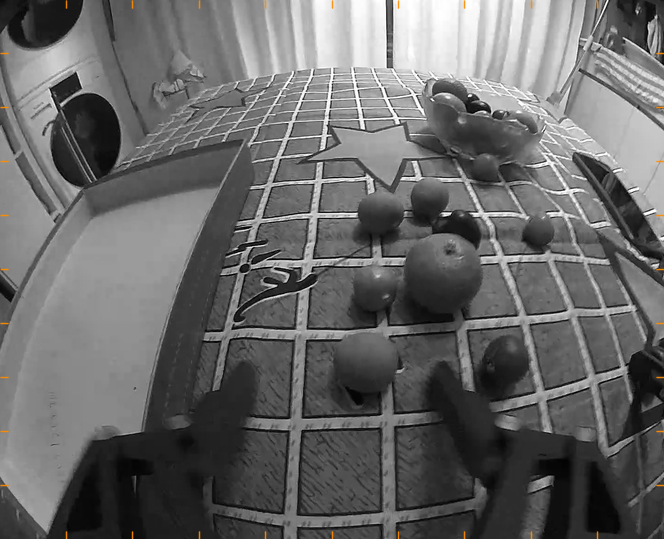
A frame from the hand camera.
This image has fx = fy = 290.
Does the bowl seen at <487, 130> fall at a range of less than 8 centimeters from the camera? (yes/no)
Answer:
no
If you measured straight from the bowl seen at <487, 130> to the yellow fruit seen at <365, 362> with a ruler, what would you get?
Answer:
20.9 centimeters
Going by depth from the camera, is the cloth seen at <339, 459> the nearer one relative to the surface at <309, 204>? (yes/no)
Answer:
yes
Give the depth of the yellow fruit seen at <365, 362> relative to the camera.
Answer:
10.3 centimeters
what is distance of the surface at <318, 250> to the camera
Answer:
16.6 centimeters
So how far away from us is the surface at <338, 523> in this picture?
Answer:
7.9 centimeters
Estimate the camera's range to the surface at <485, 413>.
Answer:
7.1 centimeters
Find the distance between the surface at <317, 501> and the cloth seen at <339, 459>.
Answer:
2.1 centimeters
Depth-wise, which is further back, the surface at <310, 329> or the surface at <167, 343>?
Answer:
the surface at <310, 329>
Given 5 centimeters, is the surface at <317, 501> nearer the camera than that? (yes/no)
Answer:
no
